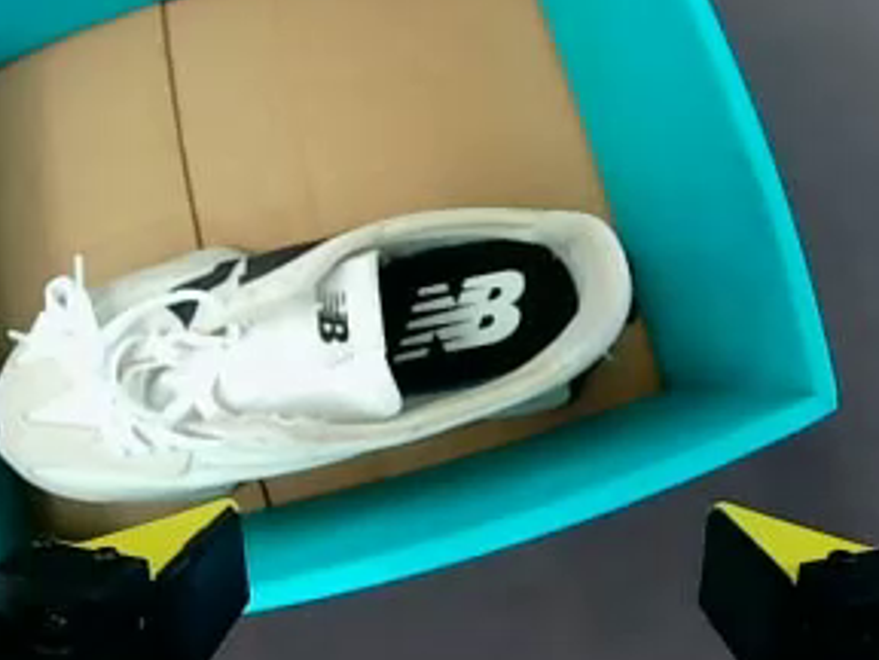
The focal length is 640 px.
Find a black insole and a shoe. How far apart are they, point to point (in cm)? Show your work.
Black insole: at (471, 310), depth ≈ 27.2 cm
Shoe: at (227, 368), depth ≈ 21.0 cm
Gap in the image plane ≈ 8.6 cm
Depth gap = 27.2 − 21.0 = 6.2 cm
Total distance = √(gap in the image plane² + depth gap²) = √(8.6² + 6.2²) = 10.6 cm
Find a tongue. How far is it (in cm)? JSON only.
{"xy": [306, 362], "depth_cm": 20.3}
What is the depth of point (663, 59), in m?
0.234
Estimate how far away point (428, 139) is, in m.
0.324
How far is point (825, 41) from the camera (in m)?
0.373
